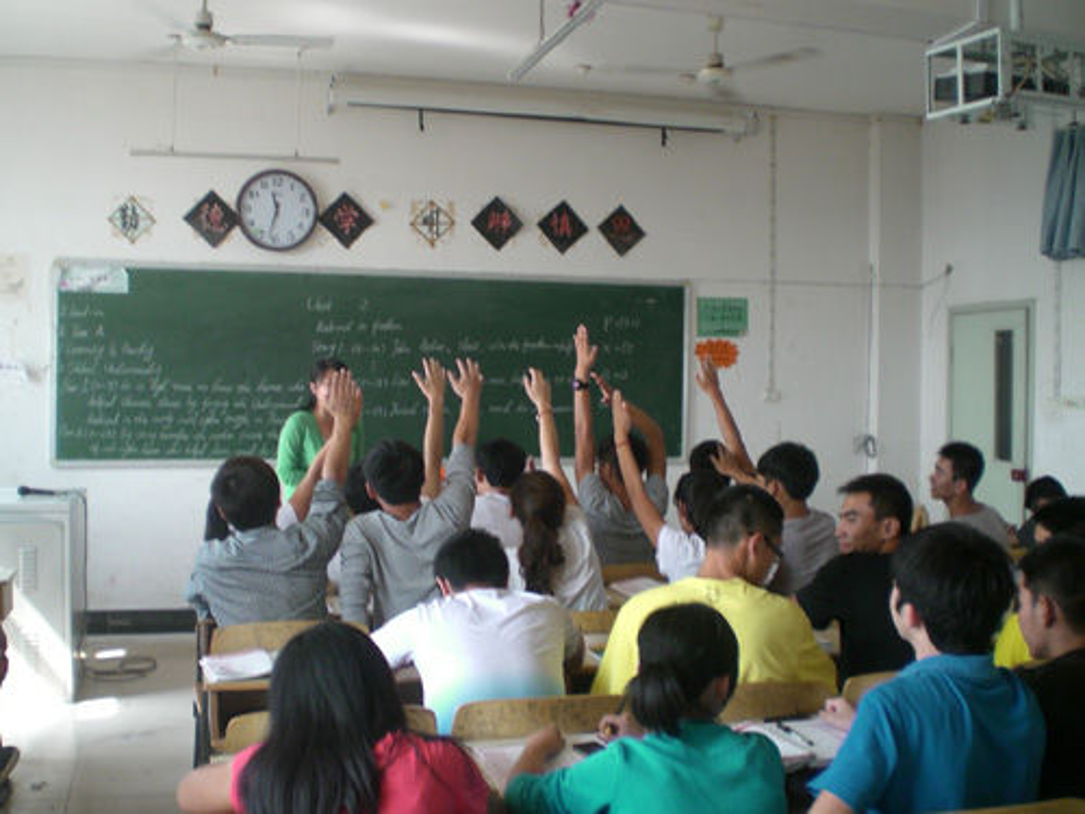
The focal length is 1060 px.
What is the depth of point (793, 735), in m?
2.21
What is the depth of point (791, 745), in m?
2.17
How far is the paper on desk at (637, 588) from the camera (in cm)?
367.2
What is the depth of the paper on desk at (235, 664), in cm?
268.6
